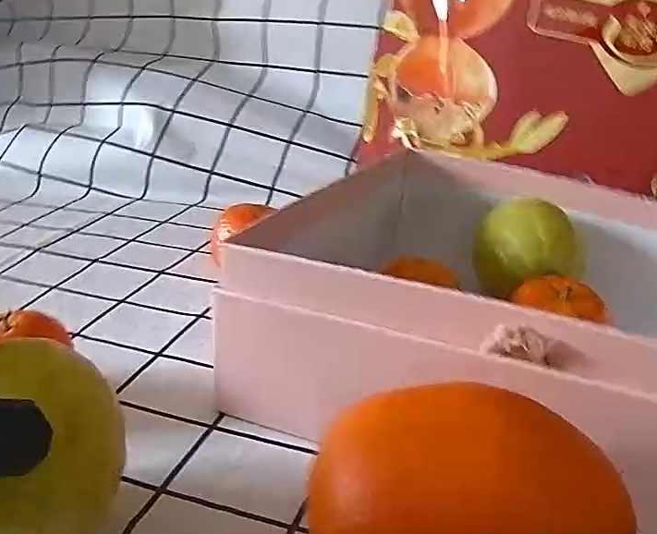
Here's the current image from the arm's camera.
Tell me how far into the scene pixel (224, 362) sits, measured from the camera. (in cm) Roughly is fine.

Maybe 25cm.

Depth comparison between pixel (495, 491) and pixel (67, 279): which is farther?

Pixel (67, 279) lies farther out.

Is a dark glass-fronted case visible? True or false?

false

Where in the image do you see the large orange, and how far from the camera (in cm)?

(470, 520), 12cm

